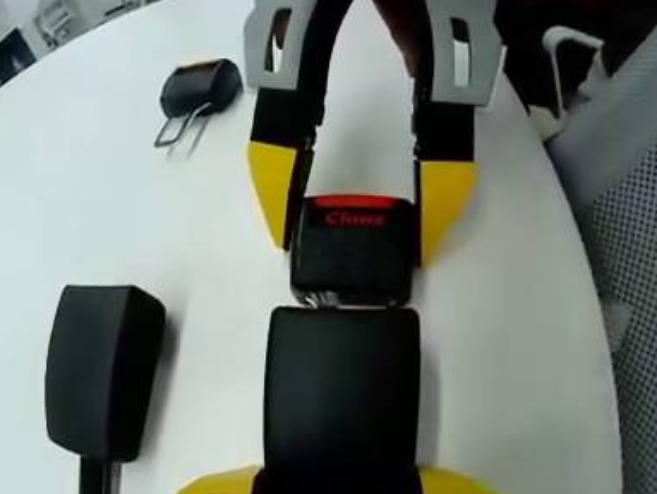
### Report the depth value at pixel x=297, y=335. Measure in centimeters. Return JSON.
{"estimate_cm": 11}

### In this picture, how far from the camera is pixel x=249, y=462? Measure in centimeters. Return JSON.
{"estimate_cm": 11}

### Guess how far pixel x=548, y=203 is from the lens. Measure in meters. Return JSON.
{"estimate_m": 0.16}

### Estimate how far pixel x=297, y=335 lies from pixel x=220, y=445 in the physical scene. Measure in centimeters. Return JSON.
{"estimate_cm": 6}

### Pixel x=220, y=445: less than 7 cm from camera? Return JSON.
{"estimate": false}

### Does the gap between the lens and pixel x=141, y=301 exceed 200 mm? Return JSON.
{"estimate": false}

